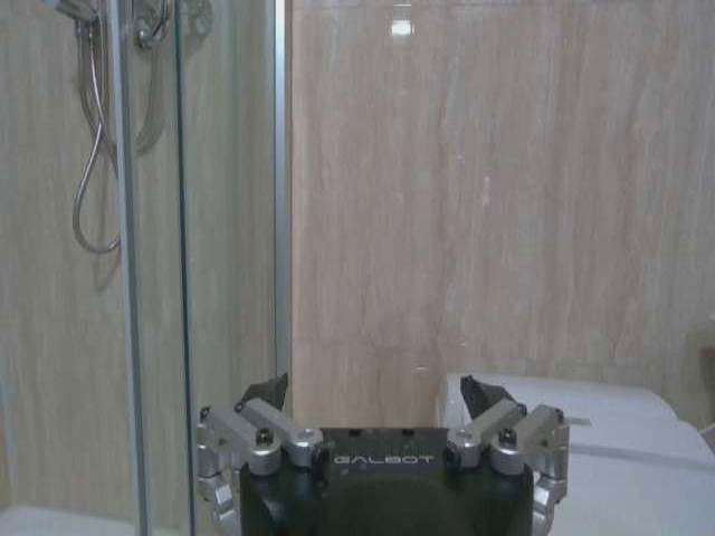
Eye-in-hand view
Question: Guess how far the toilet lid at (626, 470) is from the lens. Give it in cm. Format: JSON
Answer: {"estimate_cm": 53.3}

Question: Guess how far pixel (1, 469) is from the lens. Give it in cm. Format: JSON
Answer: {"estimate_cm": 103.3}

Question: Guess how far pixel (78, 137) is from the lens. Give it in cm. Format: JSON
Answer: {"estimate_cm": 93.7}

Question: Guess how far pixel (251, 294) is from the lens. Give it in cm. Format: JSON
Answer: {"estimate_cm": 84.8}

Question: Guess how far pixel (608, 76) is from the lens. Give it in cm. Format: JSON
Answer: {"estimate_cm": 76.6}

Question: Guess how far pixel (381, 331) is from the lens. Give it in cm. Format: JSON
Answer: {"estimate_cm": 88.6}

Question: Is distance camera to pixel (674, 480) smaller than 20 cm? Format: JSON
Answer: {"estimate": false}

